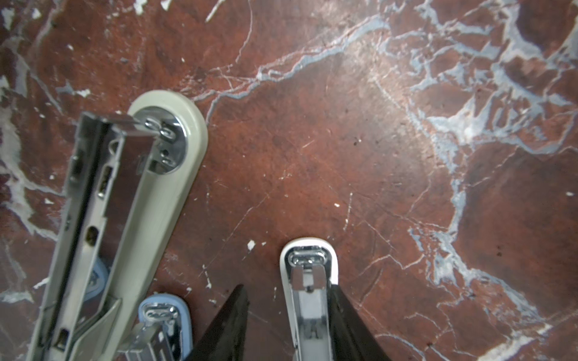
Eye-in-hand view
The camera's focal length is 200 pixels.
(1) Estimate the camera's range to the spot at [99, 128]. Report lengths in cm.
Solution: 6.9 cm.
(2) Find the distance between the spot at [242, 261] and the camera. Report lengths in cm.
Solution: 10.9 cm.
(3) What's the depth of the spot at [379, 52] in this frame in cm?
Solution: 8.7 cm.
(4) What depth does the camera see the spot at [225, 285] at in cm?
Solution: 11.3 cm.
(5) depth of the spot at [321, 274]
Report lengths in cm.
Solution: 9.4 cm.
